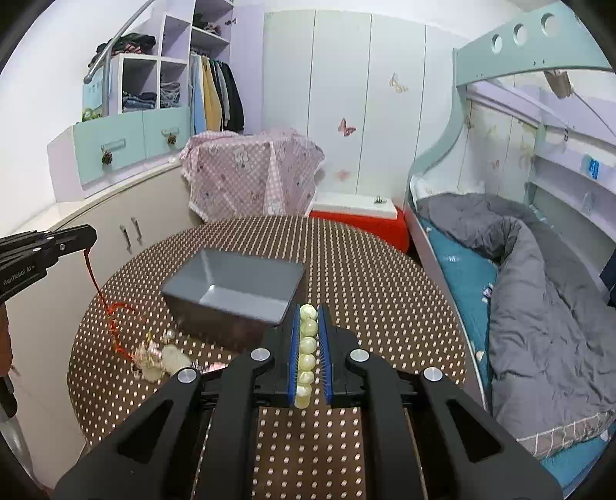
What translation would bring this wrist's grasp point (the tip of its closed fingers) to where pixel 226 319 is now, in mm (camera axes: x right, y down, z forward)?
(-76, 28, 79)

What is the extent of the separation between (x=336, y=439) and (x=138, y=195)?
0.99 metres

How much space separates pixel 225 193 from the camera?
3.578ft

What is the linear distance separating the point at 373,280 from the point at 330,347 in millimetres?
286

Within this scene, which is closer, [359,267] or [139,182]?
[359,267]

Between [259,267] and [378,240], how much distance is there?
26.3 centimetres

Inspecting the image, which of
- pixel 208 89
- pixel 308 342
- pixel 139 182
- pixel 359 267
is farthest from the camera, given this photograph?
pixel 208 89

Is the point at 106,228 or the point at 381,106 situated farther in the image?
the point at 381,106

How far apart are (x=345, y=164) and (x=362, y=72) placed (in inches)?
27.53

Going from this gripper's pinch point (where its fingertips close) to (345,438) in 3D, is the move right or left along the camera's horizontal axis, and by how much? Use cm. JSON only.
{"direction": "right", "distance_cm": 3.2}

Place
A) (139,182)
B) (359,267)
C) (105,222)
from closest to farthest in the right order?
1. (359,267)
2. (105,222)
3. (139,182)

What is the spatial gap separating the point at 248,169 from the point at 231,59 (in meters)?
1.06

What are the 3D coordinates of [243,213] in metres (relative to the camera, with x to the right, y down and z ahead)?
(-0.305, -0.180, 1.112)

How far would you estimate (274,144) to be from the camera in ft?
3.14

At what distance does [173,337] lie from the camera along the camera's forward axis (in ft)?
0.78

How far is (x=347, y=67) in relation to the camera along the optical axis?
1.24 metres

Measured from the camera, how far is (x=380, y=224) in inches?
55.92

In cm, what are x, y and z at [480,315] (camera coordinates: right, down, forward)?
(57.7, 21.5, 61.6)

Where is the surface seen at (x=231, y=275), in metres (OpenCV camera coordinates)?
(-0.099, 0.033, 0.305)

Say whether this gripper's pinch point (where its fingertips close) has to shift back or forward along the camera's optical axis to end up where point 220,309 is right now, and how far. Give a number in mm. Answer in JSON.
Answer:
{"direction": "forward", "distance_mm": 74}

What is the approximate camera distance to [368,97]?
1.33 m

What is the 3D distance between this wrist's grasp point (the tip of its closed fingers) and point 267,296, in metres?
0.19

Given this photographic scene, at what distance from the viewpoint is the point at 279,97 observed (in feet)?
4.68

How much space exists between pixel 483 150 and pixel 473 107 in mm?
334

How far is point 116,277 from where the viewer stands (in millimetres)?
325

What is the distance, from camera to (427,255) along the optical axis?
3.523 ft

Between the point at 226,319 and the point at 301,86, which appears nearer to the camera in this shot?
the point at 226,319
